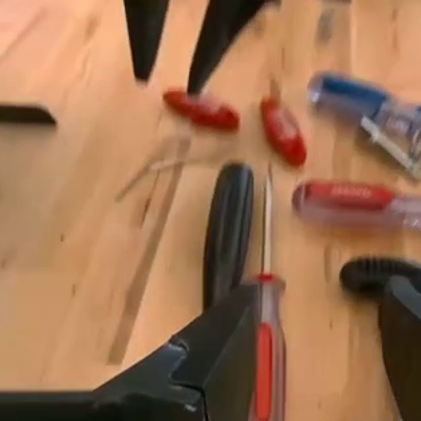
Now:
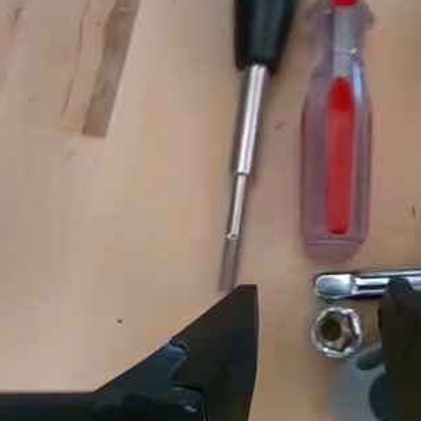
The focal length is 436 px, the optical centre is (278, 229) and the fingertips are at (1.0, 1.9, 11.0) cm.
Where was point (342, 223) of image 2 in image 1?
[266, 413]
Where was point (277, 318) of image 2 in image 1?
out of view
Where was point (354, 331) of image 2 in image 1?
out of view
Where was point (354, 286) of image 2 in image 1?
out of view
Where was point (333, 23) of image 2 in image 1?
[260, 290]
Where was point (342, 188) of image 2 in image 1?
[265, 391]
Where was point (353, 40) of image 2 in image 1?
[272, 300]
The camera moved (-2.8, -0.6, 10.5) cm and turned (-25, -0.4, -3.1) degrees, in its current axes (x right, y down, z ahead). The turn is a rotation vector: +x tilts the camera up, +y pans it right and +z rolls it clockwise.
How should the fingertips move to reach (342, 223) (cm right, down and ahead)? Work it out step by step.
In image 1: (266, 413)
Lens distortion: small
Without the rotation = (266, 413) rotated by (25, 0.4, 3.1) degrees = (266, 212)
Shift in x = 266 - 342 = -76 px
Pixels from centre = 266 - 278 = -12 px
Depth = (focal length * move right - pixels from centre * move ahead) / shift = (436 * (-2.8) - (-12) * 10.5) / (-76) = (-1220.8 - (-126)) / (-76) = -1094.8 / (-76) = 14.4 cm
Right of the camera = (x - centre x) * depth / focal length = (342 - 278) * 14.4 / 436 = 2.1 cm
Down from the camera = (y - centre y) * depth / focal length = (223 - 229) * 14.4 / 436 = -0.2 cm
From the fingertips = (right, down, depth) - fingertips = (2.1, -0.2, 14.4) - (1.0, 1.9, 11.0) = (1.1, -2.1, 3.4) cm
Between the fingers? no
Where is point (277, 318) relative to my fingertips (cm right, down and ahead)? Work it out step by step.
In image 1: out of view, so can't triangulate
Depth by eye ≈ 15.1 cm
Right of the camera = (x - centre x) * depth / focal length = (277 - 278) * 15.1 / 436 = 0.0 cm
Down from the camera = (y - centre y) * depth / focal length = (318 - 229) * 15.1 / 436 = 3.1 cm
From the fingertips = (right, down, depth) - fingertips = (0.0, 3.1, 15.1) - (1.0, 1.9, 11.0) = (-1.0, 1.2, 4.1) cm
Between the fingers? no
